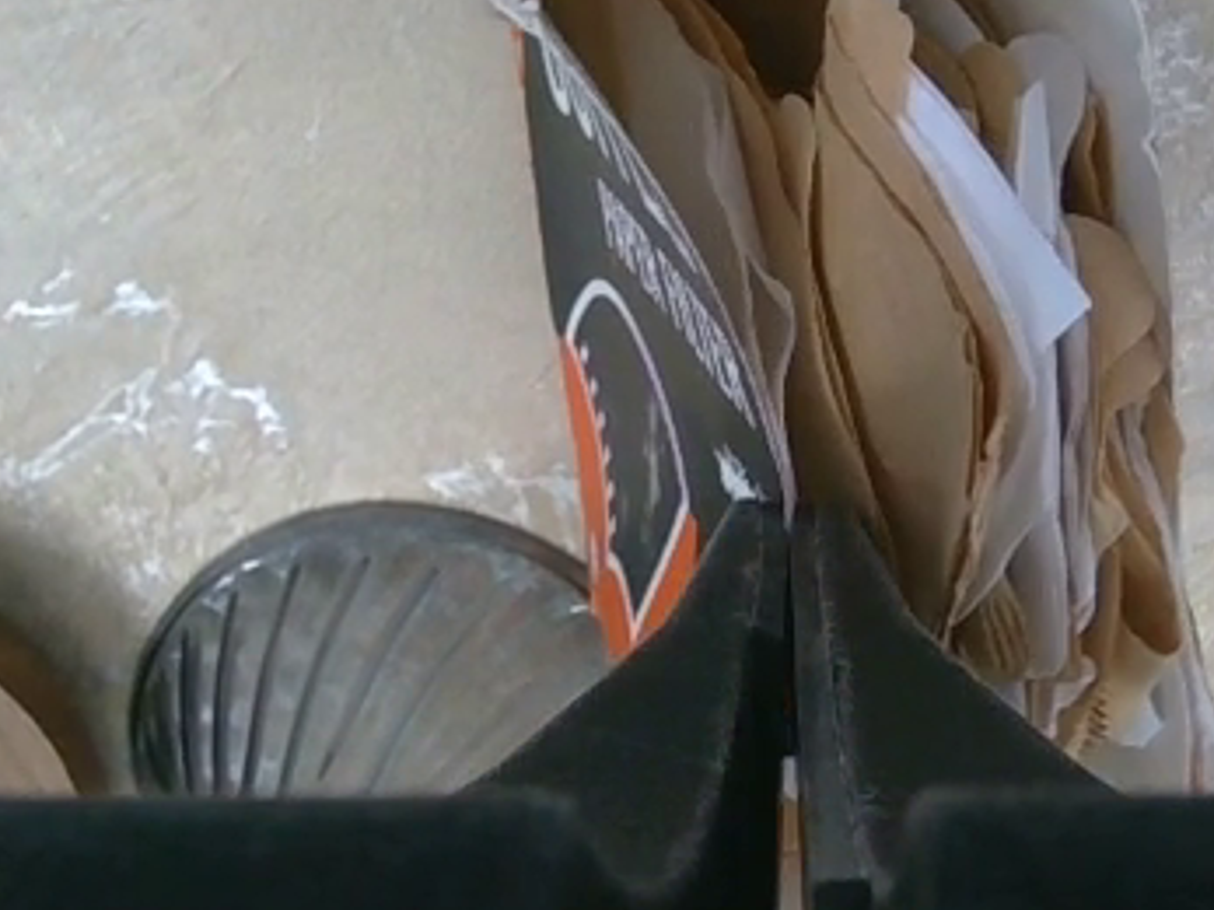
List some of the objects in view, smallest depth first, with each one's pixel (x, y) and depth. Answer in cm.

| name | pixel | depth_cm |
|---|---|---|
| brown paper coffee filter | [907, 355] | 12.8 |
| brown paper coffee filter | [1124, 316] | 13.8 |
| brown paper coffee filter | [1152, 610] | 14.6 |
| clear ribbed glass | [344, 649] | 29.1 |

